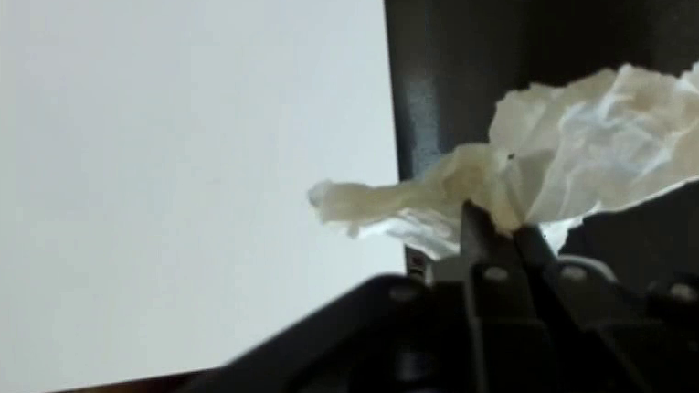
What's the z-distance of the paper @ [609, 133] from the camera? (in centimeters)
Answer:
15.3 cm
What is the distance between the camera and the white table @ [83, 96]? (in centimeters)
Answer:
29.1 cm
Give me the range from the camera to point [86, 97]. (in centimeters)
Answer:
29.1 cm
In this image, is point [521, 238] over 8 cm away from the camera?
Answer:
Yes
